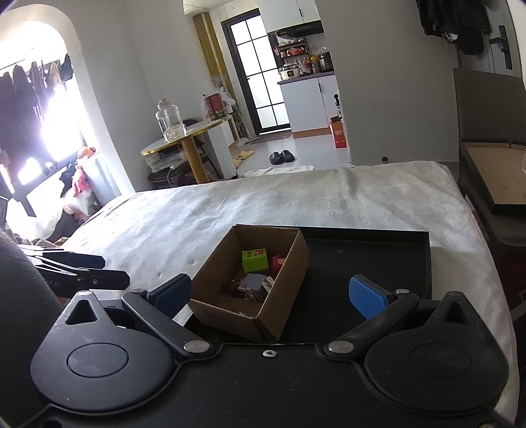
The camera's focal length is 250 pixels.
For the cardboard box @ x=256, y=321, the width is 7 in.
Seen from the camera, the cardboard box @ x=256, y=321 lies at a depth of 12 in.
